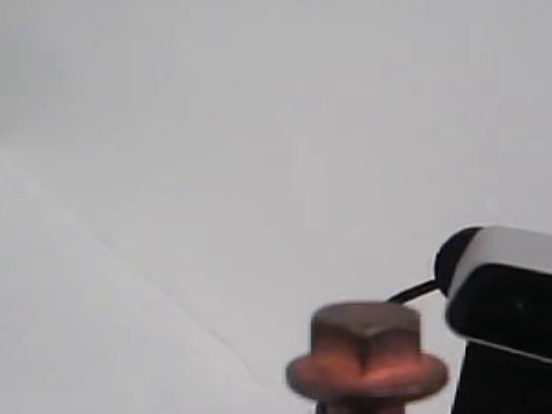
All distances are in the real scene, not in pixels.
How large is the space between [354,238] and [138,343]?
0.19 metres

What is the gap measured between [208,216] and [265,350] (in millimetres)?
125

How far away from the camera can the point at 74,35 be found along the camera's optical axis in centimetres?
82.3

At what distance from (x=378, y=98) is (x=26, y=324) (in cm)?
32.6

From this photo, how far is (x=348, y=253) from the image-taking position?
29.29 inches

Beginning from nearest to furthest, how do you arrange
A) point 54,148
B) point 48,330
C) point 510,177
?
1. point 48,330
2. point 510,177
3. point 54,148

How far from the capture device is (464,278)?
201mm

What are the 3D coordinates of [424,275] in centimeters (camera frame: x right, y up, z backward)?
(12.0, -5.5, -72.5)

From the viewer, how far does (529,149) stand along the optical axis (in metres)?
0.70

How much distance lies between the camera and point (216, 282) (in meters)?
0.78

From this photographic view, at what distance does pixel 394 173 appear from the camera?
73.3cm

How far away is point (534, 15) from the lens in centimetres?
70.3

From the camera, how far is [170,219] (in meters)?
0.80

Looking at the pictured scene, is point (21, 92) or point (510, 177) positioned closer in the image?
point (510, 177)

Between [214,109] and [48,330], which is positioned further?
[214,109]

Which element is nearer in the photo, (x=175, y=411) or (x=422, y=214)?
(x=175, y=411)

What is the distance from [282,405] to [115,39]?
34.7cm

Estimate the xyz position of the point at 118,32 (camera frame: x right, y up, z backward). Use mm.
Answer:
(-135, 150, -809)

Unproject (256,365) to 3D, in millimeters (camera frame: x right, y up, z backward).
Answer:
(-16, -135, -770)

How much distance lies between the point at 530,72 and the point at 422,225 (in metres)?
0.15

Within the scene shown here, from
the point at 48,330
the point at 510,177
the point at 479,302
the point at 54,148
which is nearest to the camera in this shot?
the point at 479,302

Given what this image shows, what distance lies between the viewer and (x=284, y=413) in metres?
0.72

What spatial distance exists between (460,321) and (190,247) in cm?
59.5
